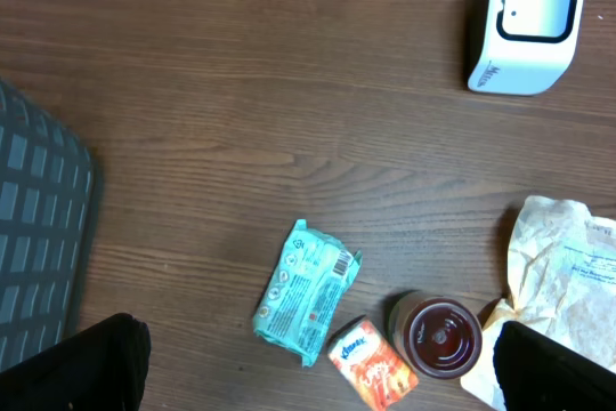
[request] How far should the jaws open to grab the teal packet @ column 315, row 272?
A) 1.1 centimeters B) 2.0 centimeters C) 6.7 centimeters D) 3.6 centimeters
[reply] C
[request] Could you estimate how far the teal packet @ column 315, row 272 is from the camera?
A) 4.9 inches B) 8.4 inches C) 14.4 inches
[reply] C
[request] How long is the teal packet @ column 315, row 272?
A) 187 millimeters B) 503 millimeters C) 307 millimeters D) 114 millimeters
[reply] D
